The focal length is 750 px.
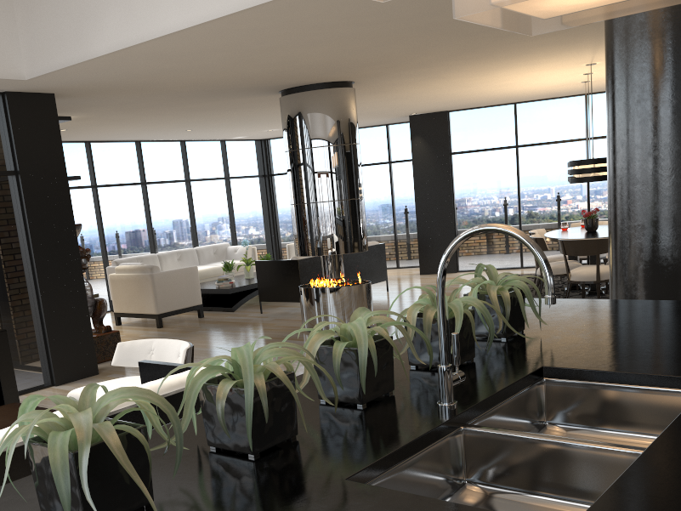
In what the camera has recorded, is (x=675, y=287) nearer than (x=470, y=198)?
Yes

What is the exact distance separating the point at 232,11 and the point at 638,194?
271cm

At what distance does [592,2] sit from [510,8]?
258 millimetres

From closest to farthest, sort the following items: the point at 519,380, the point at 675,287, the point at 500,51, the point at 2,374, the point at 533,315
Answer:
the point at 519,380
the point at 533,315
the point at 675,287
the point at 2,374
the point at 500,51

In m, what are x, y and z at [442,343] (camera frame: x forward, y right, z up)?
(1.68, 0.23, -0.20)

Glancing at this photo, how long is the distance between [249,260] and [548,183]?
5.12 meters

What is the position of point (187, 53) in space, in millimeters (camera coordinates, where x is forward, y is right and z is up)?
(6046, -1192, 1553)

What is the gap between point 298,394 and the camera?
196 centimetres

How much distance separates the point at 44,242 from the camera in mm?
7091

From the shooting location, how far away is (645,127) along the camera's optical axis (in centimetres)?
374

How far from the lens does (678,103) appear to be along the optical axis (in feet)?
12.0

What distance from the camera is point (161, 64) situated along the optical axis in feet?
20.8

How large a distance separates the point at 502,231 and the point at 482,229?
0.14 feet

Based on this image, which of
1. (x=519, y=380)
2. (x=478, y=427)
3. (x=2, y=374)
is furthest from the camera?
(x=2, y=374)

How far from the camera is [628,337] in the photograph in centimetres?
228

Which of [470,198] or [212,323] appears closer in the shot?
[212,323]

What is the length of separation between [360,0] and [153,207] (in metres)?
8.91

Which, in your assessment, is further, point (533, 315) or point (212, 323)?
point (212, 323)

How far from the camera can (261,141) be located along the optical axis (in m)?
15.2

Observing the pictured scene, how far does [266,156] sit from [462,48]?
859cm

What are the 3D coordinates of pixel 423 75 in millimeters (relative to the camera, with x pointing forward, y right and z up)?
(8530, 908, 1952)

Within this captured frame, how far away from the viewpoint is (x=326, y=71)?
7.61m

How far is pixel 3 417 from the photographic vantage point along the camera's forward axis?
426 cm
